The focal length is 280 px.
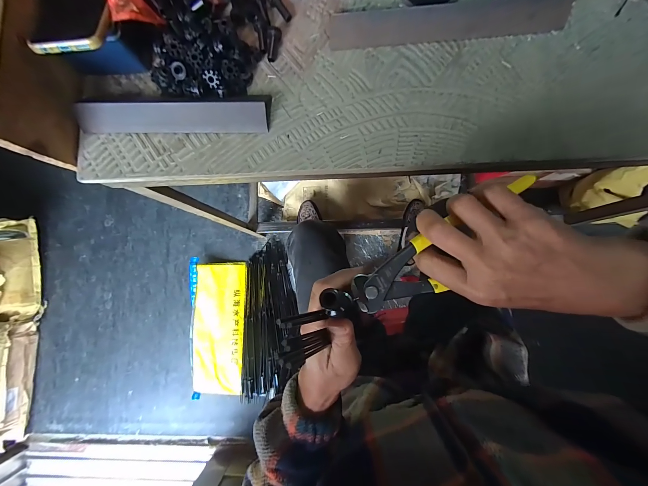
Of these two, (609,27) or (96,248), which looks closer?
(609,27)

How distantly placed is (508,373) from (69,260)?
1.632 metres

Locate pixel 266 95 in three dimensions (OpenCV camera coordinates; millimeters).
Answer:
(-73, -187, 349)

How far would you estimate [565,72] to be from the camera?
0.339 m

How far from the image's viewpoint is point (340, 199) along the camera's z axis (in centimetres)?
102.2

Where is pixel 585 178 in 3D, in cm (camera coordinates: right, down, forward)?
(86.6, -21.3, 91.5)

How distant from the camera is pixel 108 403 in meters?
1.176

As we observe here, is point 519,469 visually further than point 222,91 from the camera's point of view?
No

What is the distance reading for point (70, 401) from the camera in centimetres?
120.5

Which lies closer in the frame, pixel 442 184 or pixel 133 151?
pixel 133 151

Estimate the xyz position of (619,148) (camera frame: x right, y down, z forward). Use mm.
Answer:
(336, -108, 314)

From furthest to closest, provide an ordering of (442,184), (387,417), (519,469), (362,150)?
(442,184)
(362,150)
(387,417)
(519,469)

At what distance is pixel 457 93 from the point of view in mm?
339

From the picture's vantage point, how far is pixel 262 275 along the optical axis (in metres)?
1.111

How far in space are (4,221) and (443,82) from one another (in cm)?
151.1

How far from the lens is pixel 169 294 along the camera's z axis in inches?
45.86

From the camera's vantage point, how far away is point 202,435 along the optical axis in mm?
1125

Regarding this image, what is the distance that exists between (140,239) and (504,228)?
138.4 centimetres

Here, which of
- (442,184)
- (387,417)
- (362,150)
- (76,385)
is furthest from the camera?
(76,385)

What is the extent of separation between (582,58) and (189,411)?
148.3cm

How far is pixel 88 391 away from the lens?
3.913 feet

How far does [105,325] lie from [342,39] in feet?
4.654

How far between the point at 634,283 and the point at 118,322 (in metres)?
1.523
